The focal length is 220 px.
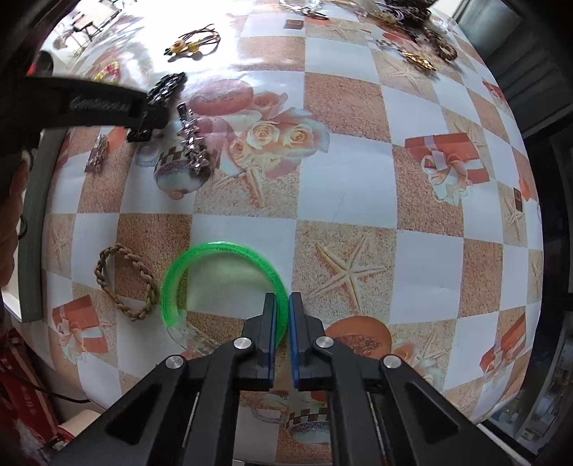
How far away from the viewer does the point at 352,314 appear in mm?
126

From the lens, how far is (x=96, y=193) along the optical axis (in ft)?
0.45

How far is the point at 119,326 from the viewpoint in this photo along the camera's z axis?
0.421 ft

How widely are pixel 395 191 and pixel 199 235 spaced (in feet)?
0.43

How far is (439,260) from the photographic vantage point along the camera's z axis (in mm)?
127

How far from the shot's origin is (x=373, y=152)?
13.3 cm

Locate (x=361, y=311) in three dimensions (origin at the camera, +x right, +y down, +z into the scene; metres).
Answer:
(0.050, 0.041, 0.126)

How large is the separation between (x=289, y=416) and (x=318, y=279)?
9.8cm

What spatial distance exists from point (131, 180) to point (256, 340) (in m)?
0.15

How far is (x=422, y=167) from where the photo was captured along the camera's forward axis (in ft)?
0.43

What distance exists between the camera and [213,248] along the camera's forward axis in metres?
0.13

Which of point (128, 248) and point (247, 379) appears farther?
point (128, 248)

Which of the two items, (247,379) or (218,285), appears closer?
(247,379)

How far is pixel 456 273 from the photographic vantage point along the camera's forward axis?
4.95 inches

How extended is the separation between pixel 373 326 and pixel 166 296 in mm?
133

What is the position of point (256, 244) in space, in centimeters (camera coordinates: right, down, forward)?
(-1.4, 0.0, 13.0)

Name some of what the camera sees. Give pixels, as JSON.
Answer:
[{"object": "braided bracelet", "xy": [125, 283]}, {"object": "green bangle", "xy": [222, 276]}]

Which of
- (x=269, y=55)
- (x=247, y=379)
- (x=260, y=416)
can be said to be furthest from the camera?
(x=269, y=55)
